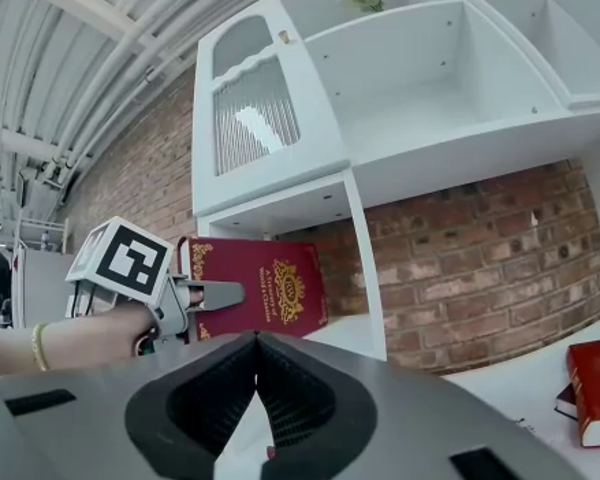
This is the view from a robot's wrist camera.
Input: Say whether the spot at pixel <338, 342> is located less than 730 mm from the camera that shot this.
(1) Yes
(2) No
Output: 1
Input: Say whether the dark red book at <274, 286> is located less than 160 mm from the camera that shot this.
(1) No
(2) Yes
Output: 1
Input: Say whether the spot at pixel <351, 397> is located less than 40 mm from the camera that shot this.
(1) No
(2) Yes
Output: 1
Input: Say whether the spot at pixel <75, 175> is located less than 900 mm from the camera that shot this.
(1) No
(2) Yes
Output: 1
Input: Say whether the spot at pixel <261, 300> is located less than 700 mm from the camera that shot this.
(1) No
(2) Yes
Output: 2
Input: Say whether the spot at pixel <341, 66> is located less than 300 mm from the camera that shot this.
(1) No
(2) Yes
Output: 1
